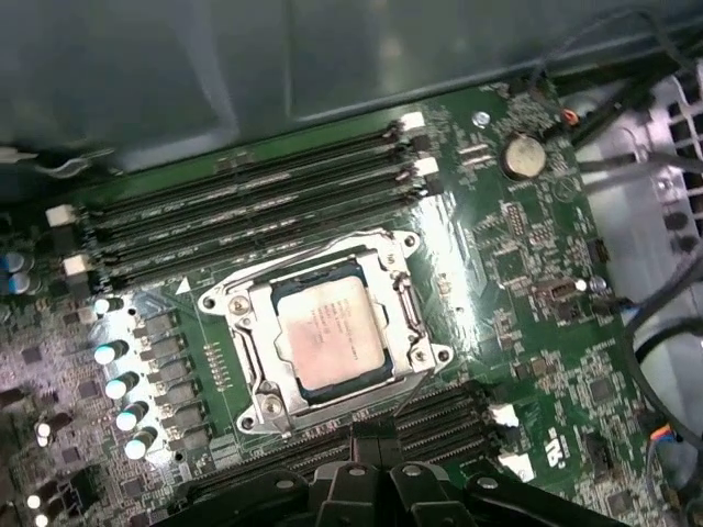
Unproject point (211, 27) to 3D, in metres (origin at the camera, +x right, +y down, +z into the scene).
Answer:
(-0.035, -0.061, 0.109)

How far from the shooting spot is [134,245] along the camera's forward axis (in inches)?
7.27

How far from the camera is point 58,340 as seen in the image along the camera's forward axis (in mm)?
182

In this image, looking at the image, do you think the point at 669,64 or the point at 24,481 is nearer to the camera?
the point at 24,481

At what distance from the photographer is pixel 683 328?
0.232 meters

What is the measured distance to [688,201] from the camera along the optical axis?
0.235 m

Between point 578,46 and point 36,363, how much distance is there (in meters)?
0.281

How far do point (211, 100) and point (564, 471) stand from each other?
0.232m

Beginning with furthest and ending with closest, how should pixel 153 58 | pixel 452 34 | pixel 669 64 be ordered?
pixel 669 64, pixel 452 34, pixel 153 58

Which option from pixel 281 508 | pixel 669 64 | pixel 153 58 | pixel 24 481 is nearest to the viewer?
pixel 281 508

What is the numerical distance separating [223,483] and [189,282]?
89 mm

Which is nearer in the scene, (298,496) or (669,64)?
(298,496)

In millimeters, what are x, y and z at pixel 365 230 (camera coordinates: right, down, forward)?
(7, -17, 198)

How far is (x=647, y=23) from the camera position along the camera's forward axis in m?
0.196

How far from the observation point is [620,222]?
237mm

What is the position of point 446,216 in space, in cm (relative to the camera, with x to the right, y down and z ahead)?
(4.6, -2.4, 20.8)

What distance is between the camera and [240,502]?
95 millimetres

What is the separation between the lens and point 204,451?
190 mm

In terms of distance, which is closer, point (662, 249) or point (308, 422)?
point (308, 422)

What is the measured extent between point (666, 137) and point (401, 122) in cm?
15.8

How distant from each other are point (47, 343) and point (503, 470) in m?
0.208

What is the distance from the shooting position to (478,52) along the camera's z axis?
175 millimetres

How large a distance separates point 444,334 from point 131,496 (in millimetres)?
155
